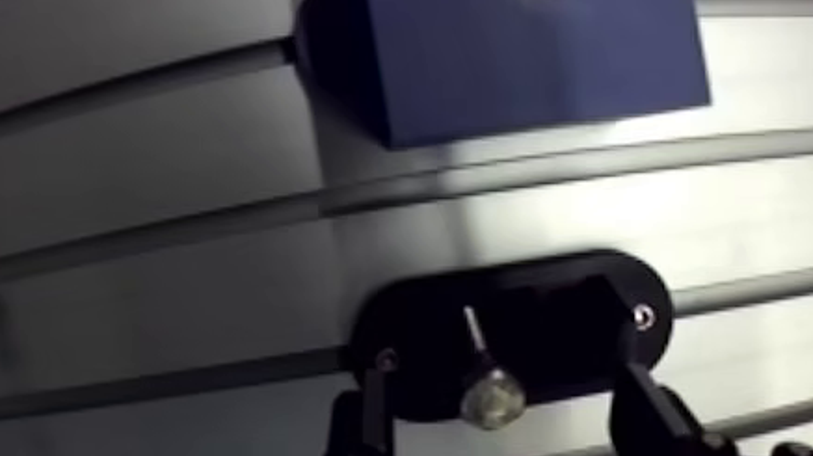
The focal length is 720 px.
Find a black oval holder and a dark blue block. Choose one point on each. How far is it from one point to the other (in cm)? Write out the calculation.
Black oval holder: at (553, 306), depth ≈ 21.5 cm
Dark blue block: at (456, 53), depth ≈ 14.3 cm
Difference across the image ≈ 6.4 cm
Depth difference = 21.5 - 14.3 = 7.2 cm
Distance = sqrt(difference across the image^2 + depth difference^2) = sqrt(6.4^2 + 7.2^2) = 9.6 cm
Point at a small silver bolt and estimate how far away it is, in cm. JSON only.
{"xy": [644, 313], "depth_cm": 21.7}
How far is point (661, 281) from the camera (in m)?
0.22
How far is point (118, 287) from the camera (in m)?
0.23
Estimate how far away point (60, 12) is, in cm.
20.6
